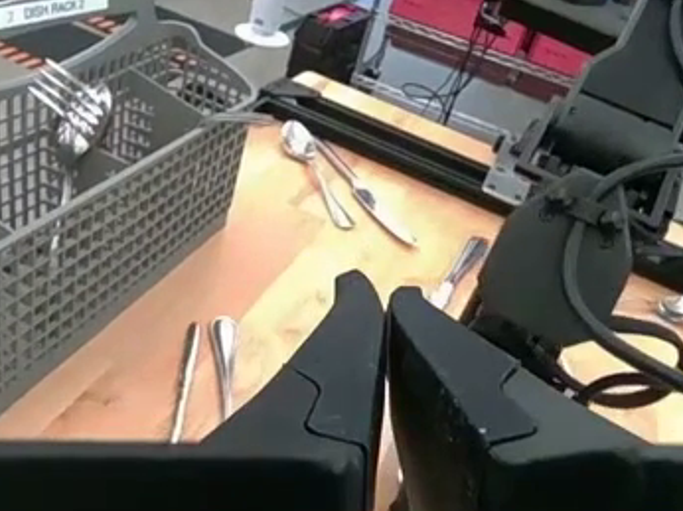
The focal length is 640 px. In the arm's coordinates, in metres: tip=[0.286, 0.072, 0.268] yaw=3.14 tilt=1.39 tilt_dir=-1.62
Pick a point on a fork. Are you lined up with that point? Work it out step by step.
Fork: at (70, 113)
Going straight down, the gripper lands: below the image
Gap right in the image: about -0.163 m
Gap up in the image: about 0.328 m
Image right, in the arm's axes = (cos(yaw), sin(yaw)) = (cos(3.14), sin(3.14)) = (-1.000, 0.002)
Image up, in the arm's axes = (-sin(yaw), cos(yaw)) = (-0.002, -1.000)
Move = gap right * image right + gap up * image up = -0.163 * (-1.000, 0.002) + 0.328 * (-0.002, -1.000) = (0.162, -0.328) m
Goal = tip + move = (0.286, 0.072) + (0.162, -0.328) = (0.448, -0.256) m
Distance to move = sqrt(0.162^2 + (-0.328)^2) = 0.366 m
Lined up (within 0.02 m)? 0.366 >= 0.02, so no
